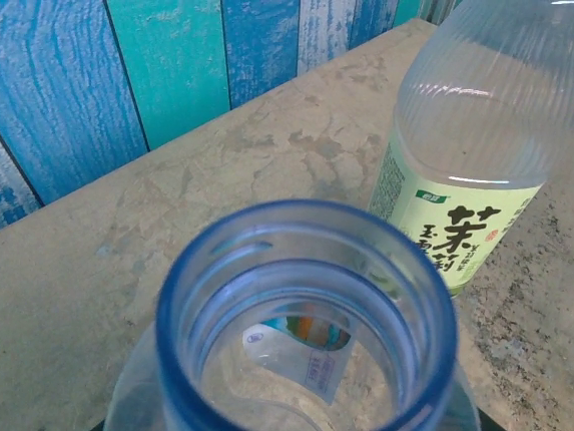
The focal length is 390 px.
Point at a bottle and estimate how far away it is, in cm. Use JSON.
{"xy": [493, 89], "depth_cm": 12.5}
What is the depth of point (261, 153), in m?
0.330
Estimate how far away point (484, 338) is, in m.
0.238
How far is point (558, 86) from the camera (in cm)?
12.4
